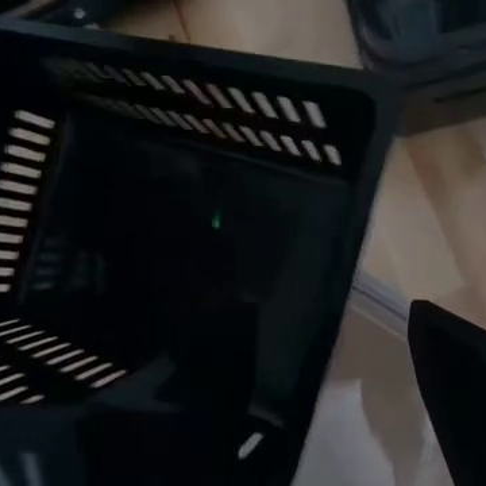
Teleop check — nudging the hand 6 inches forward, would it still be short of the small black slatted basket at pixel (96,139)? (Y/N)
N
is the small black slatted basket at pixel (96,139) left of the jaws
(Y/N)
Y
